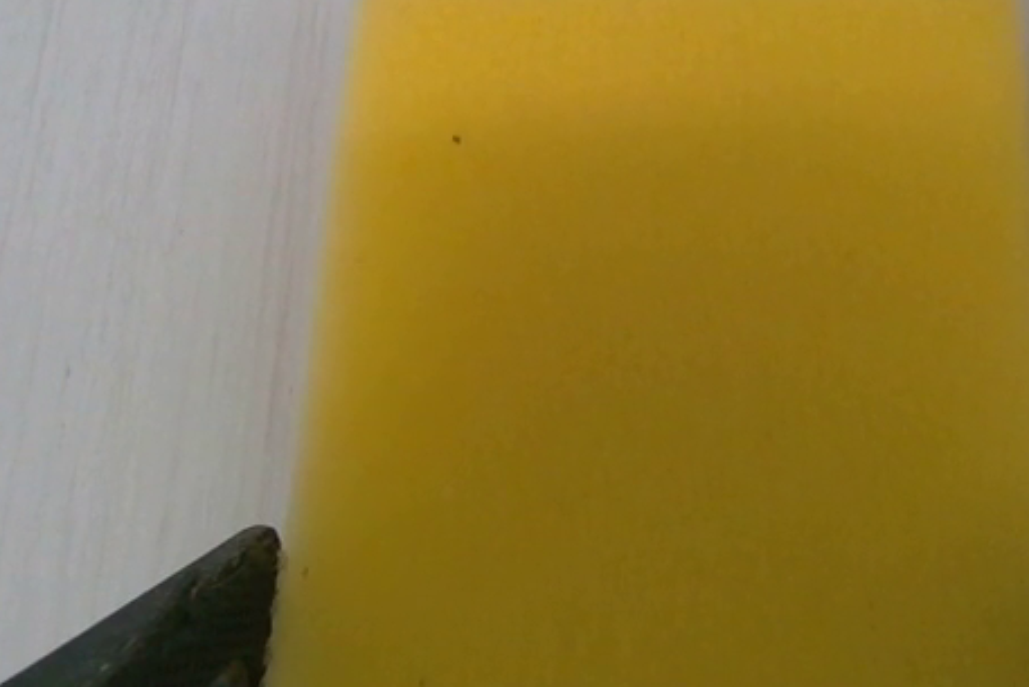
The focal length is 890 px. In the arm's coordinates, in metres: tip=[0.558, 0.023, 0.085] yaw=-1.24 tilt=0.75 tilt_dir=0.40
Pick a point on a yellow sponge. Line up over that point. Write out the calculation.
Yellow sponge: pixel (676, 485)
Going straight down, the gripper lands at: (642, 573)
Offset right in the picture ≈ 0.005 m
Offset up in the picture ≈ 0.009 m
Picture right, in the arm's axes = (cos(yaw), sin(yaw)) = (cos(-1.24), sin(-1.24)) = (0.325, -0.946)
Picture up, in the arm's axes = (-sin(yaw), cos(yaw)) = (0.946, 0.325)
Move = offset right × picture right + offset up × picture up = 0.005 × (0.325, -0.946) + 0.009 × (0.946, 0.325) = (0.010, -0.002) m
Target = tip + move = (0.558, 0.023) + (0.010, -0.002) = (0.568, 0.021) m
Distance to move = √(0.010² + (-0.002)²) = 0.010 m
Lined up already (within 0.02 m)? 0.010 < 0.02, so yes
